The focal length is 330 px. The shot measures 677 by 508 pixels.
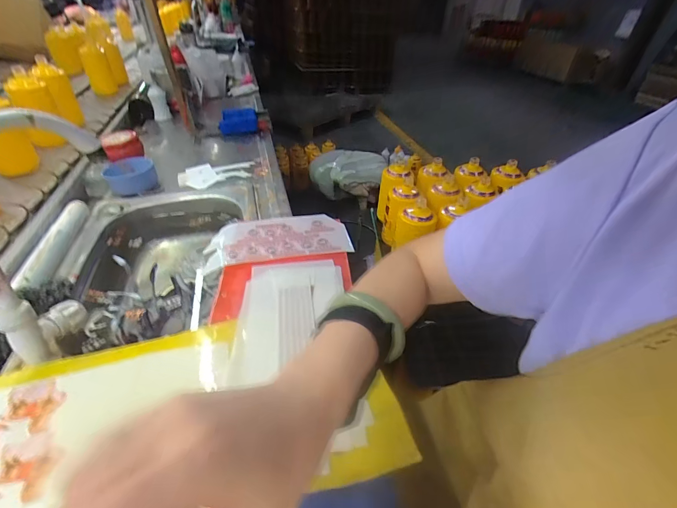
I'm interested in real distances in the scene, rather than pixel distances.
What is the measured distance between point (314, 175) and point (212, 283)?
932mm

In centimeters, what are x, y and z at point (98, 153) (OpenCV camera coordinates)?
(-33.7, -14.1, 46.4)

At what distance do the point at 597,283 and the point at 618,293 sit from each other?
1.1cm

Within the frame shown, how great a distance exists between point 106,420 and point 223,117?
103.0cm

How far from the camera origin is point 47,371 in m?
0.412

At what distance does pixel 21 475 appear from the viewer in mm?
337

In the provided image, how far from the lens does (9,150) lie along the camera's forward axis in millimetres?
775

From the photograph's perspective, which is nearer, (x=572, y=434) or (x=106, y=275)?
(x=572, y=434)

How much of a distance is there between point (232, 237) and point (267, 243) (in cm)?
8.0

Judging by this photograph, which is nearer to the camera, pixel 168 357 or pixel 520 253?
pixel 520 253

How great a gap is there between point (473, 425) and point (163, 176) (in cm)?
120.8

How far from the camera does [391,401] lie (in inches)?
14.90

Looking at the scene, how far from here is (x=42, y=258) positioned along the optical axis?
0.550 meters

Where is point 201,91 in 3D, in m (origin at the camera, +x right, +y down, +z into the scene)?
(-0.537, -0.636, 1.296)

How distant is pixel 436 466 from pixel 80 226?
0.759 m

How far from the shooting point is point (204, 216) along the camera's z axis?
0.778m

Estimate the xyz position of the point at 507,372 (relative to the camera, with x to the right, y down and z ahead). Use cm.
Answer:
(30.0, 21.2, 58.9)

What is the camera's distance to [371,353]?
0.822 ft

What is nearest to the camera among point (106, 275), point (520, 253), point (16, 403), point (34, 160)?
point (520, 253)

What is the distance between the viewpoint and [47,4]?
70.6 cm

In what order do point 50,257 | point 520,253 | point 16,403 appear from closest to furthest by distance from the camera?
1. point 520,253
2. point 16,403
3. point 50,257

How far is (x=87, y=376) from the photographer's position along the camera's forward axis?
16.21 inches

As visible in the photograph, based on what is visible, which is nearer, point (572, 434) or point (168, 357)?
point (572, 434)
